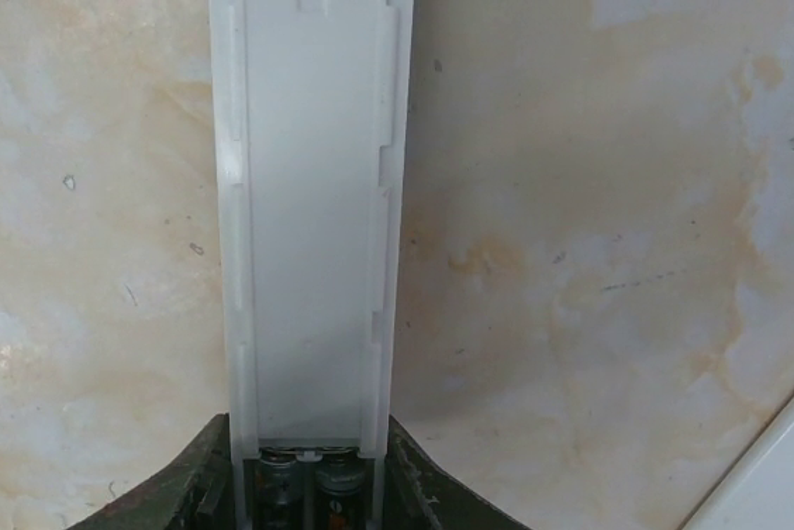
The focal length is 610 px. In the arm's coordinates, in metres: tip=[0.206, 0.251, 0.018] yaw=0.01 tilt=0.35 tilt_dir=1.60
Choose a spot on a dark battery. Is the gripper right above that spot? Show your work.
Dark battery: pixel (280, 471)
Spot straight below the gripper: (307, 426)
Error right in the image ~ -0.005 m
Error up in the image ~ 0.015 m, after correcting for the viewing angle (in raw pixels, the point is below the landing spot)
Image right, in the arm's axes = (cos(yaw), sin(yaw)) = (cos(0.01), sin(0.01)) = (1.000, 0.010)
Image up, in the arm's axes = (-sin(yaw), cos(yaw)) = (-0.010, 1.000)
Move = error right * image right + error up * image up = -0.005 * (1.000, 0.010) + 0.015 * (-0.010, 1.000) = (-0.005, 0.015) m
Goal = tip + move = (0.206, 0.251) + (-0.005, 0.015) = (0.201, 0.266) m
Distance to move = sqrt((-0.005)**2 + 0.015**2) = 0.016 m
Lined up (within 0.02 m)? 0.016 < 0.02, so yes
